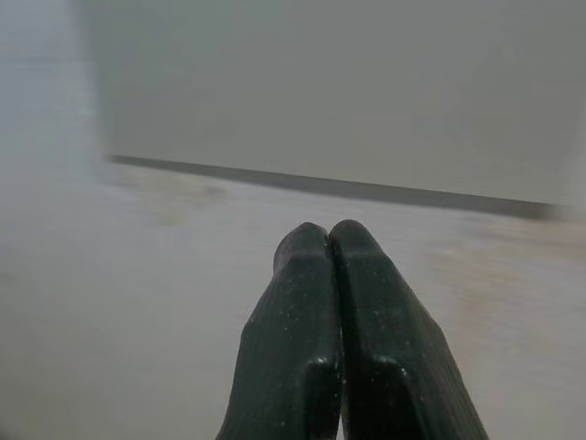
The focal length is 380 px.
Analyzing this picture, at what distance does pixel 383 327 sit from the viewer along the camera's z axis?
0.198 ft

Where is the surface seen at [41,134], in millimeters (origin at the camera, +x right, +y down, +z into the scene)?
(-208, -71, 311)

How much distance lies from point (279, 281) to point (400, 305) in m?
0.02

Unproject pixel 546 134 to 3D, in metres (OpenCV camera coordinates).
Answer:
(0.122, -0.041, 0.182)

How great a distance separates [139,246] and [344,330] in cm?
29.5

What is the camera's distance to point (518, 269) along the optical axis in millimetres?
216

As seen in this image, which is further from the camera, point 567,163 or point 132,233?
point 132,233

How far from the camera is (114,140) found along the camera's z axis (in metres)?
0.28

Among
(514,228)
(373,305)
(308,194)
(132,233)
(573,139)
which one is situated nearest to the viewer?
(373,305)

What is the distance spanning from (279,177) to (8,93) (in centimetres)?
24.0

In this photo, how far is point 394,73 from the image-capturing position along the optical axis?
0.20 meters

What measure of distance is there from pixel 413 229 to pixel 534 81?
0.10 metres

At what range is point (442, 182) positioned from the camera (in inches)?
8.28

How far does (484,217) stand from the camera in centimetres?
21.1

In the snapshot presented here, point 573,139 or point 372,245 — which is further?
point 573,139

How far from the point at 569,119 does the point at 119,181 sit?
29.5 centimetres

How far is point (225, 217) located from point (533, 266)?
19.7 centimetres

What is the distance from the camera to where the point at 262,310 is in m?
0.07

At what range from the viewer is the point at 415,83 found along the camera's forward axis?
0.634 feet

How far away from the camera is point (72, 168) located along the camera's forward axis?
1.028 feet

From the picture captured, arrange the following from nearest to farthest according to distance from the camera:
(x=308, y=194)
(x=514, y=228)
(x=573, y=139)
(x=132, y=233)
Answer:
(x=573, y=139)
(x=514, y=228)
(x=308, y=194)
(x=132, y=233)

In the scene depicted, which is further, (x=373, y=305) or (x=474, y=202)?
(x=474, y=202)

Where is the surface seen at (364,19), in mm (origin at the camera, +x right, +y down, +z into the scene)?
(36, -101, 189)
